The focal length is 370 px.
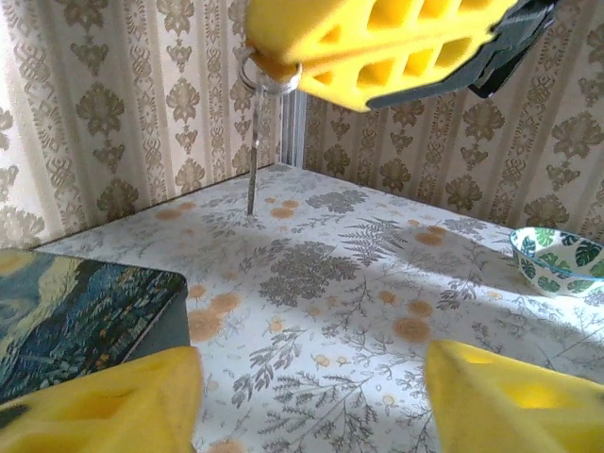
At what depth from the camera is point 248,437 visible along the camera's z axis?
27.2 cm

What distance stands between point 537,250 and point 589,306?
90 millimetres

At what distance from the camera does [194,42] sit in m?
0.600

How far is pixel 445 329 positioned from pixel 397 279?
0.310 ft

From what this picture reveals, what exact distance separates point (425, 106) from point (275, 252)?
414 millimetres

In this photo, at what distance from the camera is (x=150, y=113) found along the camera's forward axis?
0.573 m

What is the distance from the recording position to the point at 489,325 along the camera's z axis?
15.78 inches

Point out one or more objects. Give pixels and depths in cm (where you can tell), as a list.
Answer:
- thin metal key [253,150]
- silvery ring [269,75]
- patterned bowl [562,259]: 48.9 cm

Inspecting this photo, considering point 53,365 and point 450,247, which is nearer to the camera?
point 53,365

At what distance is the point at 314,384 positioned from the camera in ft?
1.043

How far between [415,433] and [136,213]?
1.699ft

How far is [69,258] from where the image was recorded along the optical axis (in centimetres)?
31.3

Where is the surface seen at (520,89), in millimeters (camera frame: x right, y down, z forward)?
(349, -224, 591)

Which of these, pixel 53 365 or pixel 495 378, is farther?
pixel 53 365

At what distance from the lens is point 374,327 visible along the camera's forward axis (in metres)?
0.386

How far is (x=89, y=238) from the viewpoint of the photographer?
505mm

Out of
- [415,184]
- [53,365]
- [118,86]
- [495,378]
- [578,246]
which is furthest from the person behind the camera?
[415,184]

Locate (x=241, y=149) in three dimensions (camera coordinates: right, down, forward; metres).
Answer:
(-0.134, -0.162, 0.767)
